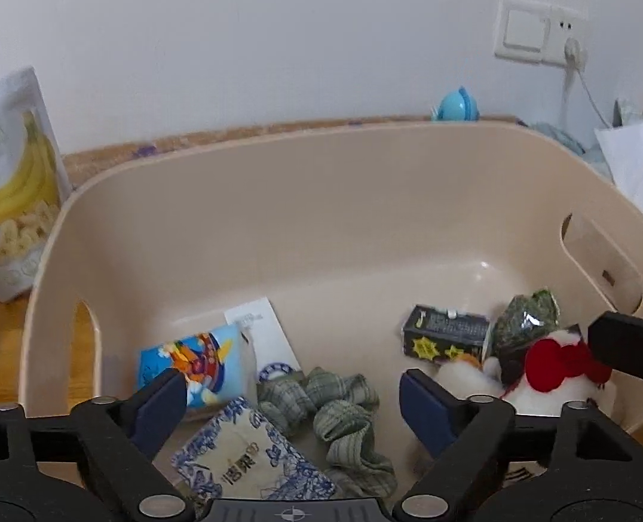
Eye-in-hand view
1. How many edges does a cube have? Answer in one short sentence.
A cube has twelve edges.
2. I'd like the distance from the camera to the surface at column 314, row 174.
250 millimetres
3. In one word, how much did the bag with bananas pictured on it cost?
Unknown
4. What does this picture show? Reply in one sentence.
A robot gripper's two open jaws reach over a large beige plastic tub holding small packets, a checked cloth, a dark box and a soft toy, with a white wall behind.
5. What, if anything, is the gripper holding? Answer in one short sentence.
The gripper isn't holding anything.
